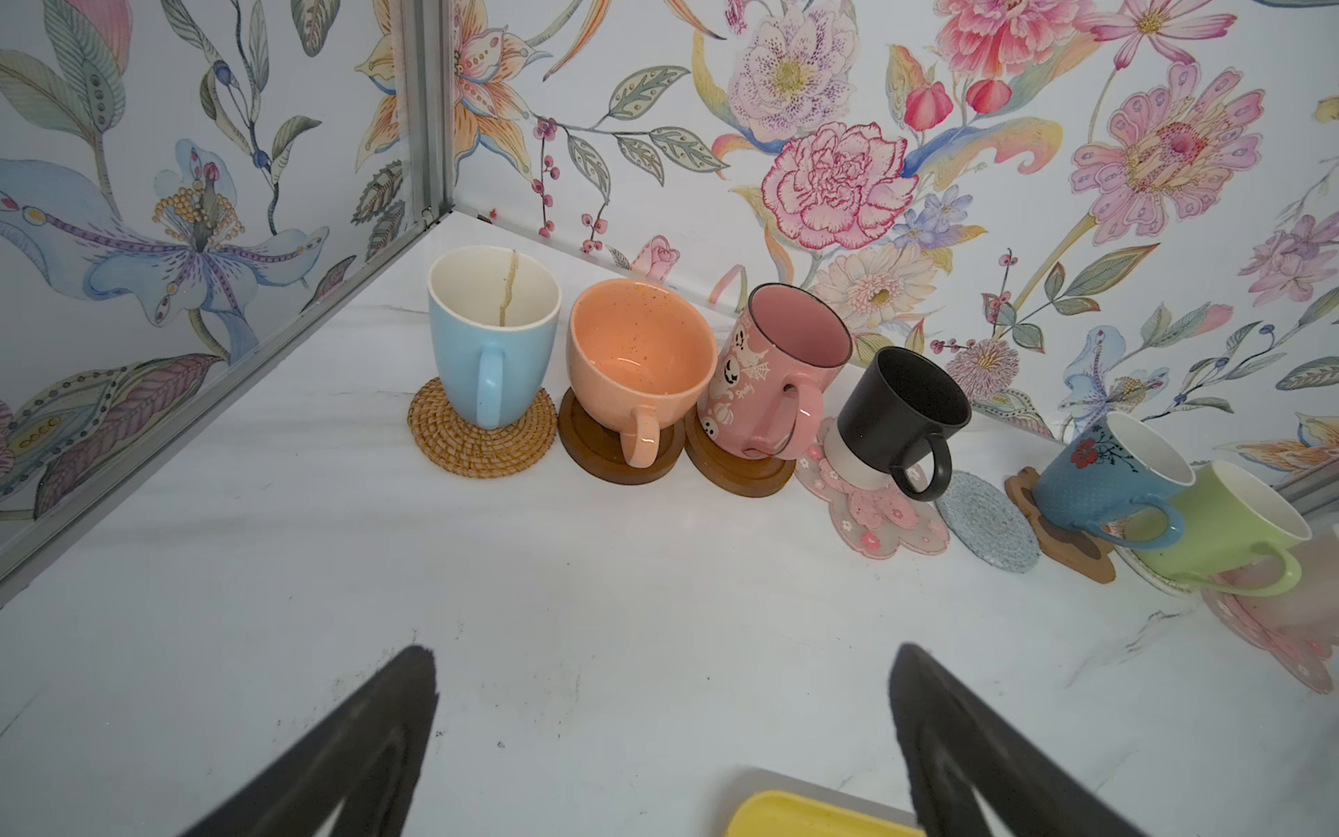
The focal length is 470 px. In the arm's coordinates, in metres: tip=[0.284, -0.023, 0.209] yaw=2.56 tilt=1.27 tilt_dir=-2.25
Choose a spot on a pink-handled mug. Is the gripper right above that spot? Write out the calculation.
Pink-handled mug: at (788, 321)
Spot straight below the gripper: (541, 820)
Error right in the image ≈ 0.141 m
Error up in the image ≈ 0.294 m
Image right, in the arm's axes = (cos(yaw), sin(yaw)) = (cos(2.56), sin(2.56)) = (-0.836, 0.549)
Image up, in the arm's axes = (-sin(yaw), cos(yaw)) = (-0.549, -0.836)
Move = error right · image right + error up · image up = 0.141 · (-0.836, 0.549) + 0.294 · (-0.549, -0.836) = (-0.279, -0.168) m
New position = tip + move = (0.284, -0.023) + (-0.279, -0.168) = (0.005, -0.191) m
Length of the move = √((-0.279)² + (-0.168)²) = 0.326 m
Lined up (within 0.02 m)? 0.326 ≥ 0.02, so no
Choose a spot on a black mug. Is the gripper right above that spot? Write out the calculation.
Black mug: at (886, 420)
Spot straight below the gripper: (541, 820)
Error right in the image ≈ 0.233 m
Error up in the image ≈ 0.237 m
Image right, in the arm's axes = (cos(yaw), sin(yaw)) = (cos(2.56), sin(2.56)) = (-0.836, 0.549)
Image up, in the arm's axes = (-sin(yaw), cos(yaw)) = (-0.549, -0.836)
Move = error right · image right + error up · image up = 0.233 · (-0.836, 0.549) + 0.237 · (-0.549, -0.836) = (-0.325, -0.070) m
New position = tip + move = (0.284, -0.023) + (-0.325, -0.070) = (-0.041, -0.093) m
Length of the move = √((-0.325)² + (-0.070)²) = 0.332 m
Lined up (within 0.02 m)? 0.332 ≥ 0.02, so no
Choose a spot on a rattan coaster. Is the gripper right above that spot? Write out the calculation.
Rattan coaster: at (481, 455)
Spot straight below the gripper: (541, 820)
Error right in the image ≈ -0.076 m
Error up in the image ≈ 0.190 m
Image right, in the arm's axes = (cos(yaw), sin(yaw)) = (cos(2.56), sin(2.56)) = (-0.836, 0.549)
Image up, in the arm's axes = (-sin(yaw), cos(yaw)) = (-0.549, -0.836)
Move = error right · image right + error up · image up = -0.076 · (-0.836, 0.549) + 0.190 · (-0.549, -0.836) = (-0.041, -0.201) m
New position = tip + move = (0.284, -0.023) + (-0.041, -0.201) = (0.243, -0.224) m
Length of the move = √((-0.041)² + (-0.201)²) = 0.205 m
Lined up (within 0.02 m)? 0.205 ≥ 0.02, so no
